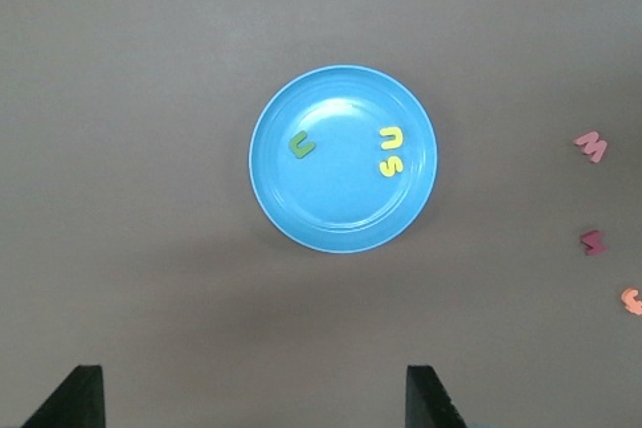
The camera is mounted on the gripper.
Which way should you move, and how far in each direction, so you point directly at the blue plate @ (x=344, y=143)? -> Right: 0.070 m, up: 0.069 m.
The blue plate: how far in front of the fingers, along the direction the hand points? -> About 0.398 m.
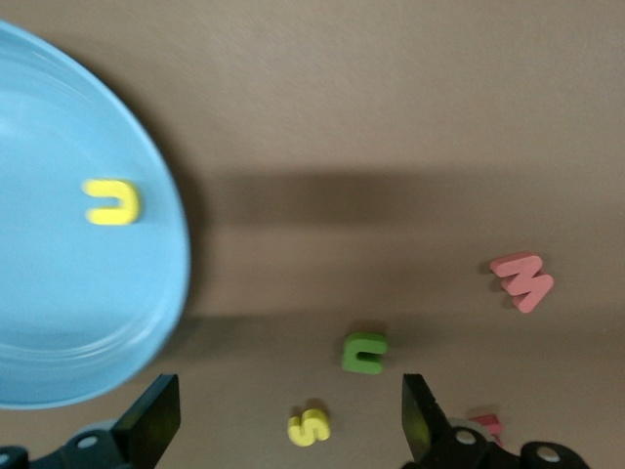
Which way should you move, and how far in each direction, so you point directly at the blue plate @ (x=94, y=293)? -> Left: 0.113 m, up: 0.028 m.
The blue plate: how far in front of the fingers, along the direction the hand points? -> About 0.048 m.
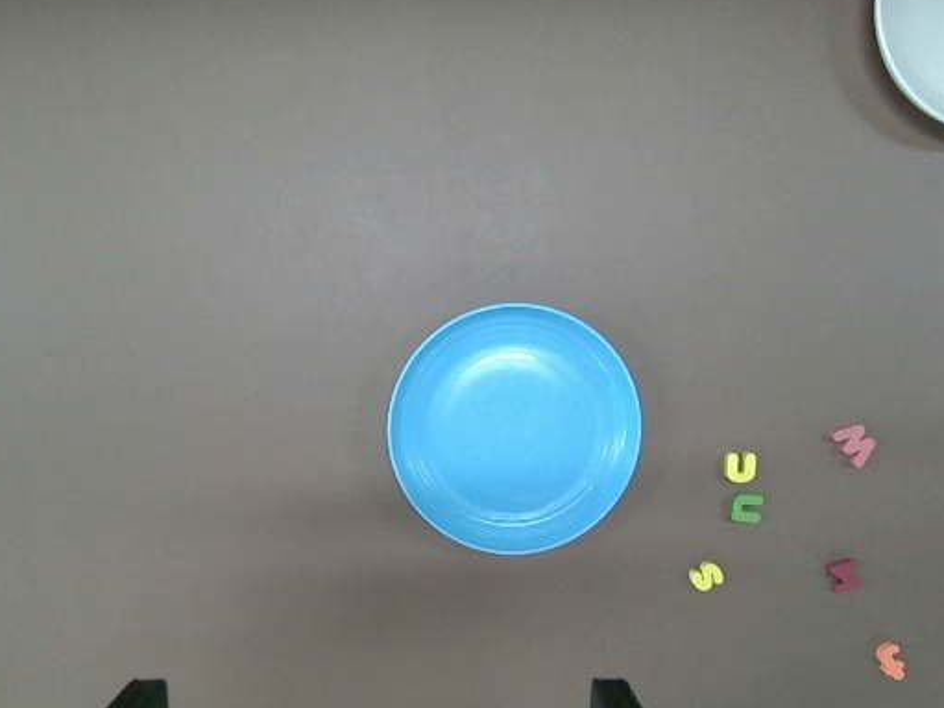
Which way should you move, and how far in each direction, so you point directly at the blue plate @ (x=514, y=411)? -> Right: 0.080 m, up: 0.036 m.
The blue plate: how far in front of the fingers, along the direction the hand points? -> About 0.416 m.
